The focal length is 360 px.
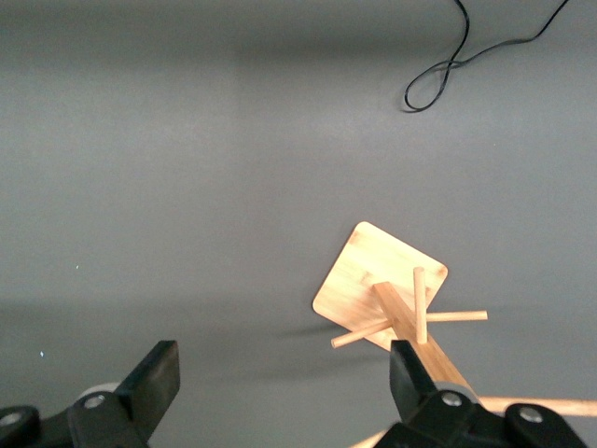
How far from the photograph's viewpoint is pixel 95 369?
0.59 m

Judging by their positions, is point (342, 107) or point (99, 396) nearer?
point (99, 396)

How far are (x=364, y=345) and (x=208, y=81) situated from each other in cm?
47.5

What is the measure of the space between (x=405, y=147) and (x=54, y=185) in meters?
0.55

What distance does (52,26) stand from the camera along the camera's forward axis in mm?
532

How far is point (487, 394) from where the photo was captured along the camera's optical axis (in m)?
0.58

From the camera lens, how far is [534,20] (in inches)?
20.64

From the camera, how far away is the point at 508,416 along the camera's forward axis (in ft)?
0.33

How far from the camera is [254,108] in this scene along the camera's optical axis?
54.2 cm

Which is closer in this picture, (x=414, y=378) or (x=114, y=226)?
(x=414, y=378)

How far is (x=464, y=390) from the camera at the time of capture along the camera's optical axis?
0.24m

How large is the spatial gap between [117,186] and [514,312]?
0.66 metres

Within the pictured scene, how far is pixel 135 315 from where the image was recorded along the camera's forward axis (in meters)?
0.58

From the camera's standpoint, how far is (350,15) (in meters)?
0.53

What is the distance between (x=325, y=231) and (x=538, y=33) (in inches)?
16.91

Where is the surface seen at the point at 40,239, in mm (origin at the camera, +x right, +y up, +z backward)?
(-413, -22, -567)

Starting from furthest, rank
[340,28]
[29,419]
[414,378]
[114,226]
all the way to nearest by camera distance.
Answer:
[114,226] > [340,28] > [414,378] > [29,419]

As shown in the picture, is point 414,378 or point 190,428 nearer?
point 414,378

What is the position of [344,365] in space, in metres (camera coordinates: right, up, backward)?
(0.071, -0.227, -0.583)

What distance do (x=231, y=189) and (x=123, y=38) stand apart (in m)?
0.28

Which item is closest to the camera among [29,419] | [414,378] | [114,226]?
[29,419]

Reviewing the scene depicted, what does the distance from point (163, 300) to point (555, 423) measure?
56.4cm

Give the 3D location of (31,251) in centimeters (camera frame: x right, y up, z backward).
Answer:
(-43.0, -4.2, -56.9)
